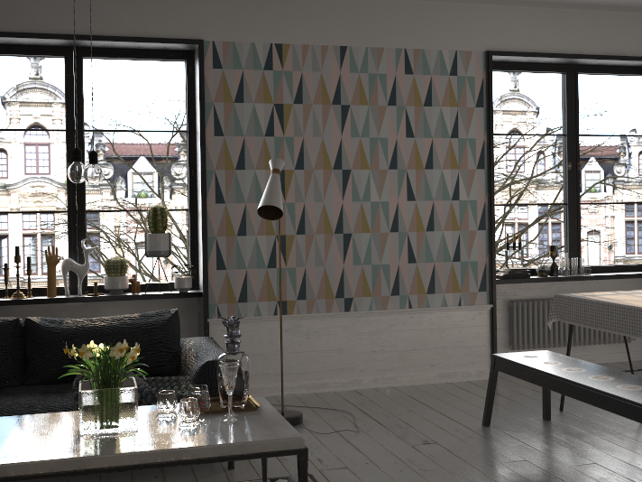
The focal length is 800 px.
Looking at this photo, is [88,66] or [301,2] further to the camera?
[88,66]

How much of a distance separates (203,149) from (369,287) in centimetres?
165

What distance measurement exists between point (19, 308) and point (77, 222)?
2.45 ft

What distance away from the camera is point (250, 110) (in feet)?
19.3

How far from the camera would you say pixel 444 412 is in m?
5.40

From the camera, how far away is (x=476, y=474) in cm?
411

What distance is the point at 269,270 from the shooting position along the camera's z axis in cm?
594

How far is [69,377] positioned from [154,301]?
5.11 ft

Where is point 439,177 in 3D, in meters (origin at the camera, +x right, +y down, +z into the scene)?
(0.93, -0.50, 6.31)

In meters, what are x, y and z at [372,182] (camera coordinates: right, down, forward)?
(0.40, -0.45, 6.16)

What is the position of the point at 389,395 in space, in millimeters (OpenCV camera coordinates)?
(506, 1136, 5906)

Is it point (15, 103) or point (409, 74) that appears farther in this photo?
point (15, 103)

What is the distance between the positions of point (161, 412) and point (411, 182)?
3.40m

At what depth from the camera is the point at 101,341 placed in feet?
14.8

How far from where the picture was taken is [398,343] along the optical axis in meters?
6.24

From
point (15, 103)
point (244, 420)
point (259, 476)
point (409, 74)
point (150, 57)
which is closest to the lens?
point (244, 420)

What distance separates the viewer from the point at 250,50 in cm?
587

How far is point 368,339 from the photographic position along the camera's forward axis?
20.3 feet

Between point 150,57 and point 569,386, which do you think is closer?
point 569,386

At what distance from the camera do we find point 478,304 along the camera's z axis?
6432 millimetres

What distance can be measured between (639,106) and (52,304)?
42.6m

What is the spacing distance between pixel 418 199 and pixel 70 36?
2.85 m

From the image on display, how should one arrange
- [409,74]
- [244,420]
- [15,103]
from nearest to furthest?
[244,420] → [409,74] → [15,103]
